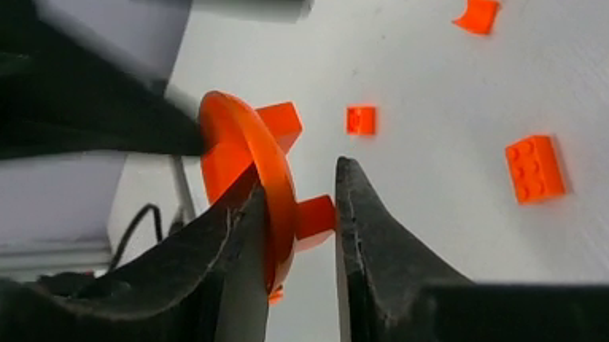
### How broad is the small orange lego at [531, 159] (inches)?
roughly 0.7in

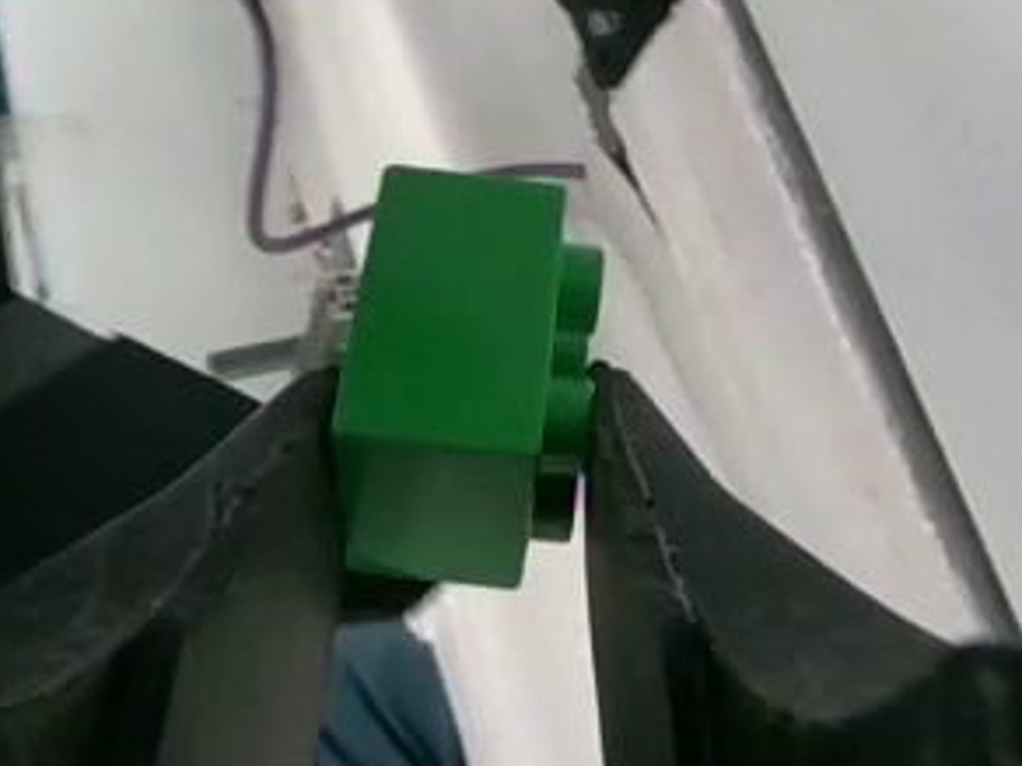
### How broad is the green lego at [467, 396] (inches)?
roughly 0.9in

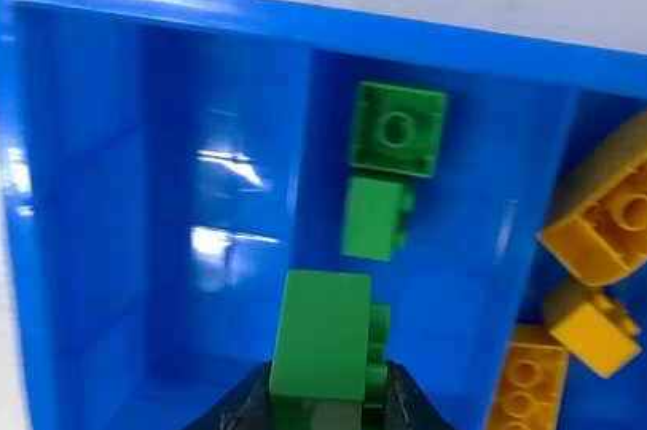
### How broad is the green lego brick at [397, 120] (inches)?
roughly 1.3in

